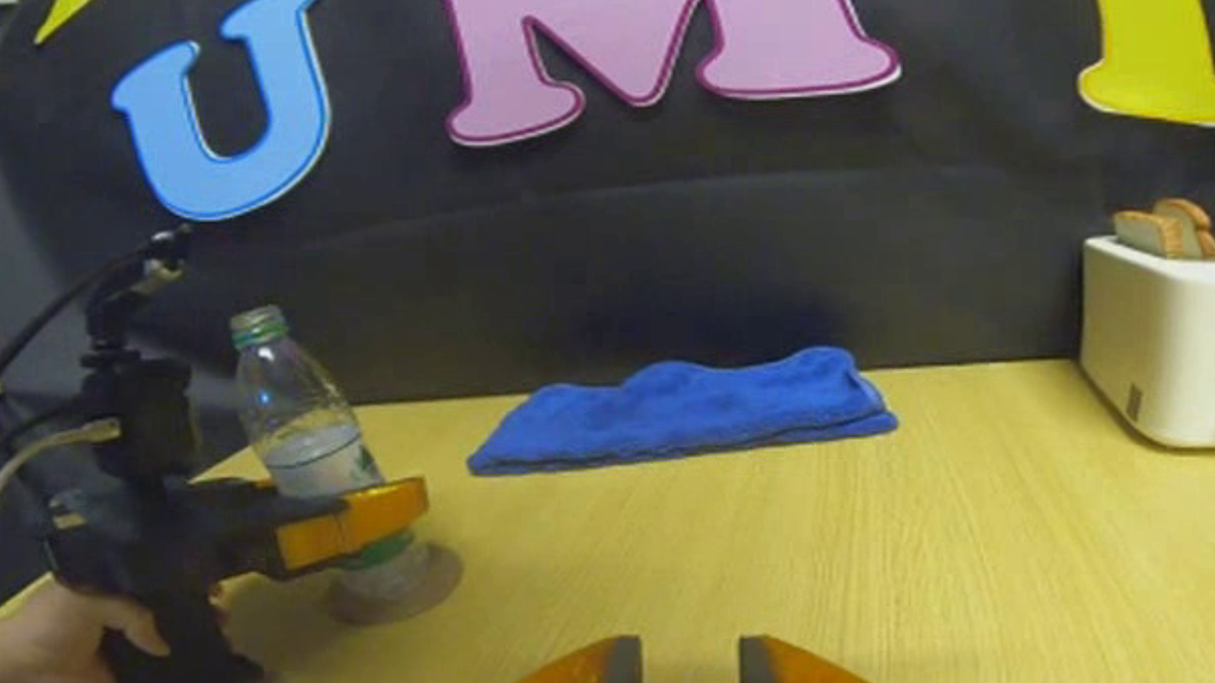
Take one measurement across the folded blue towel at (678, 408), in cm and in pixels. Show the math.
True size ≈ 33.9 cm
Edges: (493, 431), (873, 386)
Size in the image = √((873 − 493)² + (431 − 386)²) = 383 px
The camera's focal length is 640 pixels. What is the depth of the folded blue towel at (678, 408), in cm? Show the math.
Depth = focal length × true size ÷ size in the image = 640 × 33.9 ÷ 383 = 56.6 cm
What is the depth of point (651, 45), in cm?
44.1
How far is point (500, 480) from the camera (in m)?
0.518
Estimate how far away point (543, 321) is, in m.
0.609
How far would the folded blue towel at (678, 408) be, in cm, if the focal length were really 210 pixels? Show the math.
Depth = focal length × true size ÷ size in the image = 210 × 33.9 ÷ 383 = 18.6 cm
